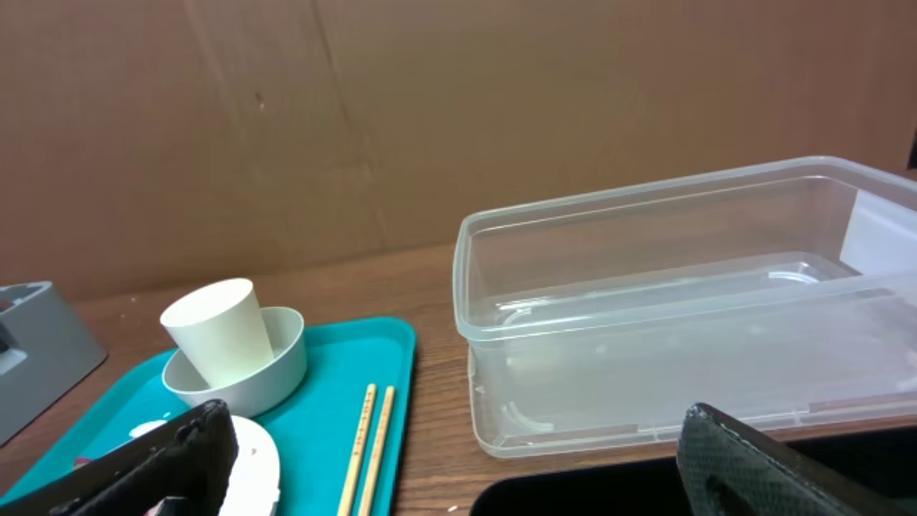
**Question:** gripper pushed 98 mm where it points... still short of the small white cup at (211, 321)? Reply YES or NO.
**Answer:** YES

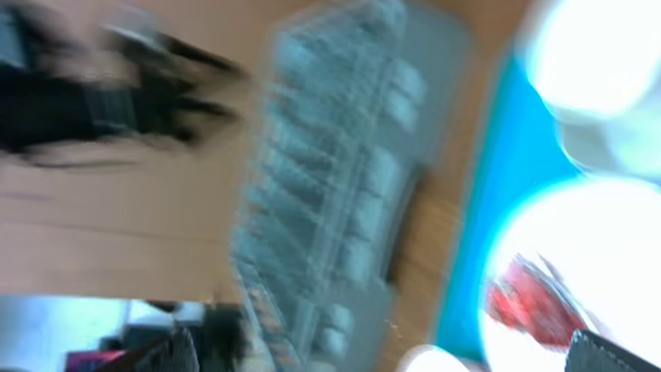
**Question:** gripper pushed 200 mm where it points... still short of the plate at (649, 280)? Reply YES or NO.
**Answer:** NO

